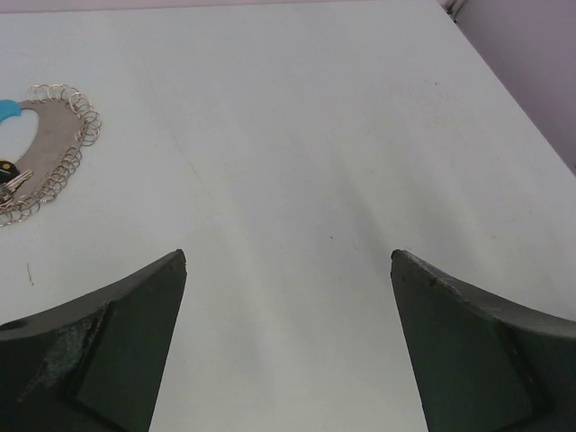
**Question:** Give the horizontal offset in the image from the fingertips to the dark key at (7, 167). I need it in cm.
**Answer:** 30.9 centimeters left.

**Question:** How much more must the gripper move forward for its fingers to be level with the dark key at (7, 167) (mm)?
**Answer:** 207 millimeters.

